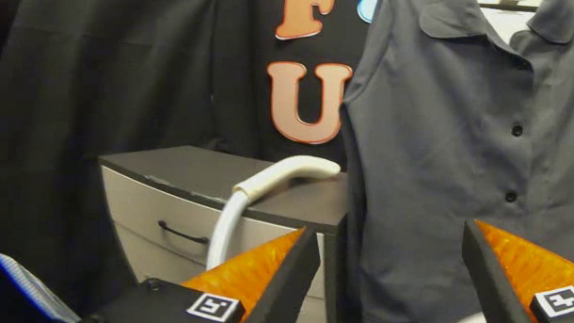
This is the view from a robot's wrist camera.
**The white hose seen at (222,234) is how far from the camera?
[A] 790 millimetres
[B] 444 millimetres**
B

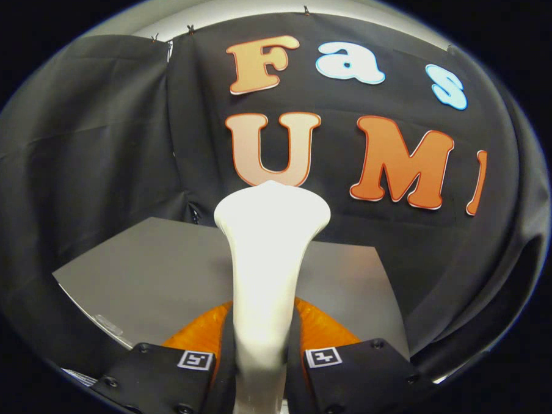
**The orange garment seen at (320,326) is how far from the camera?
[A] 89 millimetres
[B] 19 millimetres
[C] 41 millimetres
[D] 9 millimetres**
A

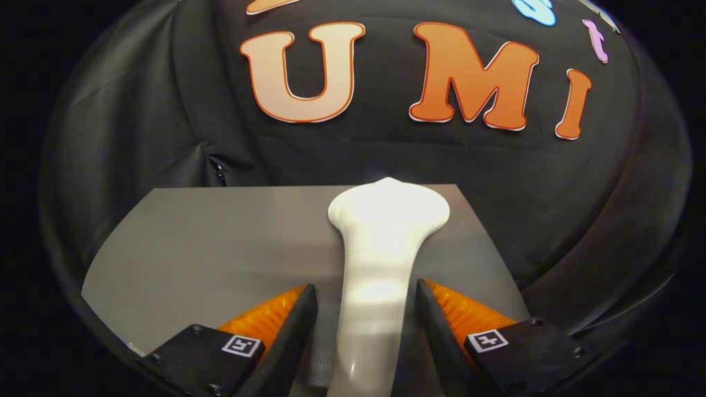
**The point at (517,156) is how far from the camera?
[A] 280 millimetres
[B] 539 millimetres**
B

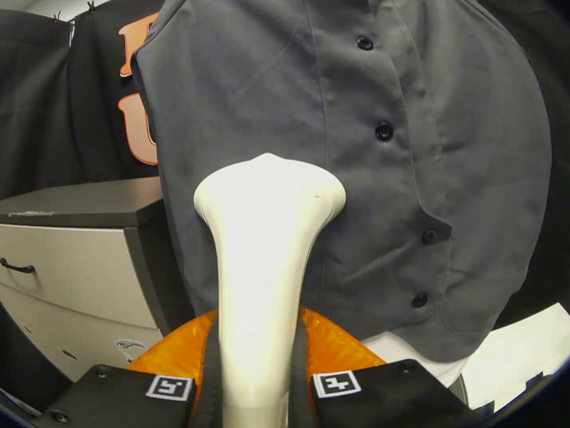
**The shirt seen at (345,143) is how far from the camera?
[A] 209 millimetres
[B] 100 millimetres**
A

